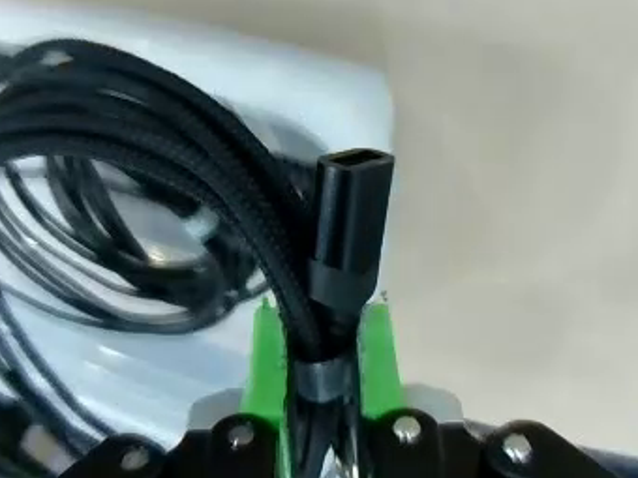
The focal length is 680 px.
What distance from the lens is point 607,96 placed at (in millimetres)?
290

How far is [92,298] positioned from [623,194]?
303 millimetres

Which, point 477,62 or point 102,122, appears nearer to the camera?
point 102,122

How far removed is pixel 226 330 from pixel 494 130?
0.648ft

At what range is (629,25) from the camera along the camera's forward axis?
0.271 metres

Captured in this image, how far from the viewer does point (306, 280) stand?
0.133 metres

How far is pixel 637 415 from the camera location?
0.364 m

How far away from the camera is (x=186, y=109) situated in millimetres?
132

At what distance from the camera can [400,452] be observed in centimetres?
10.0

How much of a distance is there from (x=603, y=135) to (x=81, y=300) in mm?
303

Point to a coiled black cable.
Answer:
(77, 184)

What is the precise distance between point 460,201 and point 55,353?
248 millimetres

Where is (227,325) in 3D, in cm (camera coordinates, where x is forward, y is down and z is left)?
(40.4, 5.2, 5.5)

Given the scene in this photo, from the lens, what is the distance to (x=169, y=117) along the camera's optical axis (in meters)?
0.131

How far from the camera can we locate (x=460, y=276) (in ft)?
1.181

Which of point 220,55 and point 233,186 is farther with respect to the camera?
point 220,55

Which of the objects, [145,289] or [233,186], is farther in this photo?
[145,289]

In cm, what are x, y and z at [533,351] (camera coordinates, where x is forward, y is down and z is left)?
(36.7, 6.5, -12.0)
